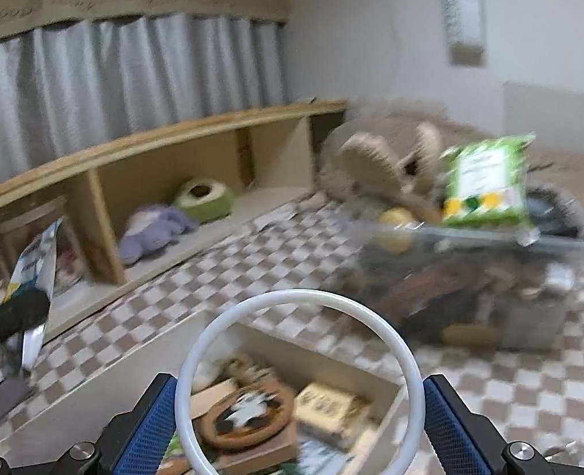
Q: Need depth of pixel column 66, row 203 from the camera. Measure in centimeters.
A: 62.1
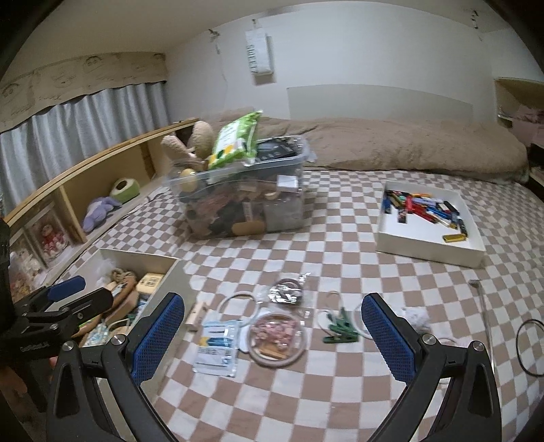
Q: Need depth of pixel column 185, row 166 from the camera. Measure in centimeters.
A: 48.1
